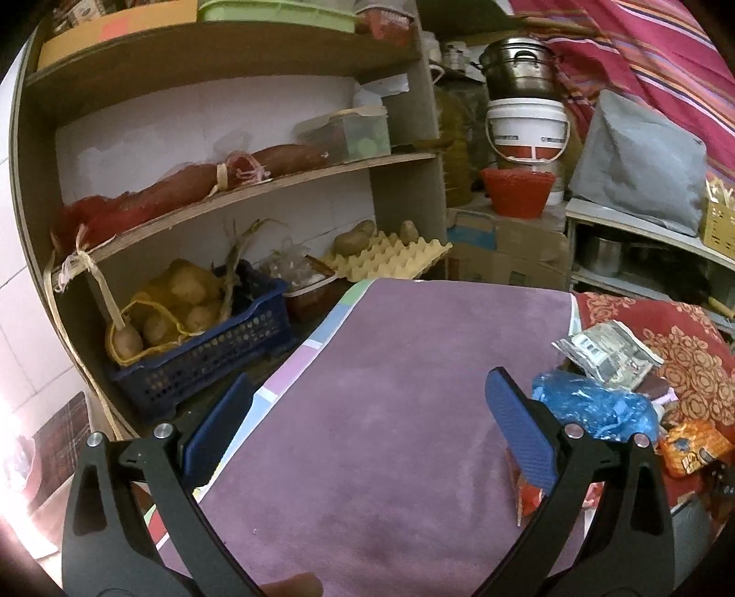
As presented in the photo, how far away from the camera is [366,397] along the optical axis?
0.942 ft

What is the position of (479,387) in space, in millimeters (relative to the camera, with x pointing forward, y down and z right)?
(270, 100, 118)

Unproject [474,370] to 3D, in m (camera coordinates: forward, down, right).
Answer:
(0.292, 0.087, 0.118)

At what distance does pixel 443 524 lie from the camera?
15.4cm

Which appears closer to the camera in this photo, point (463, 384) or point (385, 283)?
point (463, 384)

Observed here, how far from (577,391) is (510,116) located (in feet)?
2.938

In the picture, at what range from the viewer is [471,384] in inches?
10.86

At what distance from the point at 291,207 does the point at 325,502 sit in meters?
0.681

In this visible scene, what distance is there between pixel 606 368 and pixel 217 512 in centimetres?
37.0

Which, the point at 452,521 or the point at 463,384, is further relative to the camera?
the point at 463,384

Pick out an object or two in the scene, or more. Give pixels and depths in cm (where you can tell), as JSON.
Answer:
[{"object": "purple cloth", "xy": [391, 413], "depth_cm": 26.3}, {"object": "small orange packet", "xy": [693, 448]}]

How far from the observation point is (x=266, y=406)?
290 millimetres

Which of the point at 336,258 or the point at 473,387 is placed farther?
the point at 336,258

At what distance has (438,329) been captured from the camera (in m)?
0.368

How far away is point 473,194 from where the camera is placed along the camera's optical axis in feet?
3.273

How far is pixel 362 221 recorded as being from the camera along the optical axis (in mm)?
907

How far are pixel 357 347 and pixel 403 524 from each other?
0.232 m

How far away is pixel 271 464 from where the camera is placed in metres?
0.221
